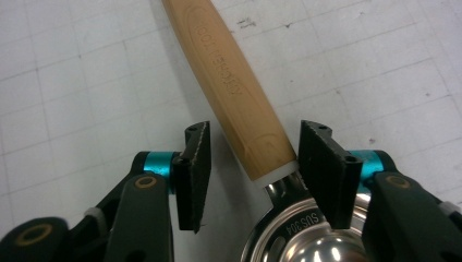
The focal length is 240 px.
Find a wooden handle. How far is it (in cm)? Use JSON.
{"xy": [234, 76], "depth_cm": 9.6}
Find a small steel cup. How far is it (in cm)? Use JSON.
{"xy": [304, 240], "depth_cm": 9.6}
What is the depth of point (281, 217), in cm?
9.2
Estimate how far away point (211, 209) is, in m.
0.107
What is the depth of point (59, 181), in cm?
11.3
